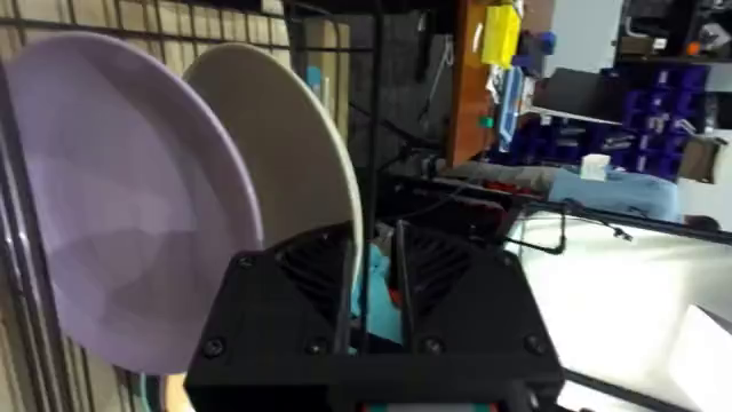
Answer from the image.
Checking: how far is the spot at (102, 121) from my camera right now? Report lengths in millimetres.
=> 202 mm
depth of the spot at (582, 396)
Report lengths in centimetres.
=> 305.0 cm
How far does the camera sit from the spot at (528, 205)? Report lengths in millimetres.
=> 3053 mm
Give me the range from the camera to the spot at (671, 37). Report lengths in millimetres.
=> 4289 mm
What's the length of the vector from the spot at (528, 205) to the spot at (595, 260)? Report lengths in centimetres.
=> 56.7 cm
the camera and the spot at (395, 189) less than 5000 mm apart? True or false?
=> true
